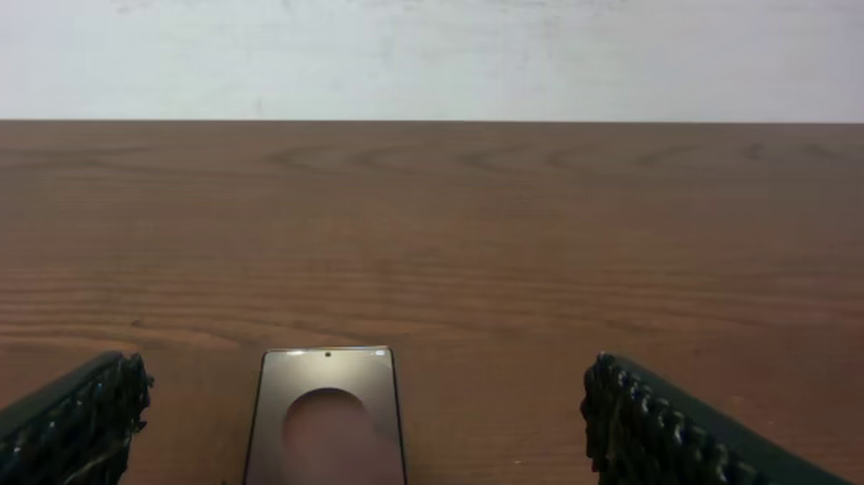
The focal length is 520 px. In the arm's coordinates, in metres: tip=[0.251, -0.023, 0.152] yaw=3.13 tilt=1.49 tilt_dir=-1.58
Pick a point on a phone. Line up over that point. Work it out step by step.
Phone: pixel (325, 430)
Where the gripper would land: below the picture
Gap right in the picture ≈ -0.014 m
Gap up in the picture ≈ 0.100 m
Picture right, in the arm's axes = (cos(yaw), sin(yaw)) = (cos(3.13), sin(3.13)) = (-1.000, 0.012)
Picture up, in the arm's axes = (-sin(yaw), cos(yaw)) = (-0.012, -1.000)
Move = gap right * picture right + gap up * picture up = -0.014 * (-1.000, 0.012) + 0.100 * (-0.012, -1.000) = (0.013, -0.100) m
New position = tip + move = (0.251, -0.023) + (0.013, -0.100) = (0.264, -0.123) m
Distance to move = sqrt(0.013^2 + (-0.100)^2) = 0.101 m
Lined up already (within 0.02 m)? 0.101 >= 0.02, so no
